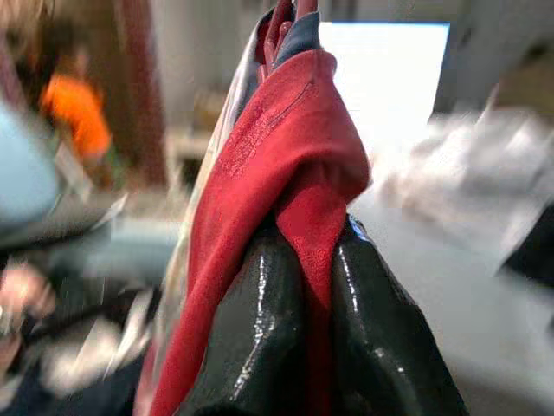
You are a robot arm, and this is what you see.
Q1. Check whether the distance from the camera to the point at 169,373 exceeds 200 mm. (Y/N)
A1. N

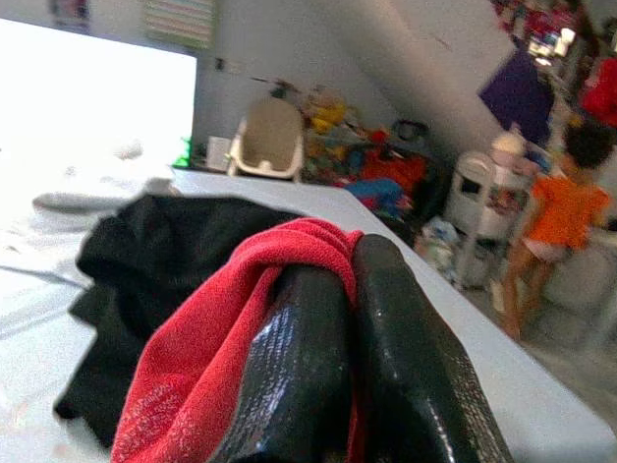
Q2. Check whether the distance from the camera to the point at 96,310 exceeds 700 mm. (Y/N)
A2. N

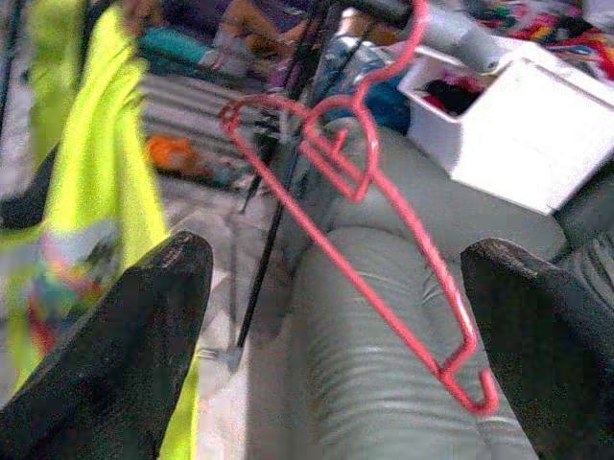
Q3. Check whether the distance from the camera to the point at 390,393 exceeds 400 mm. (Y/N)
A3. Y

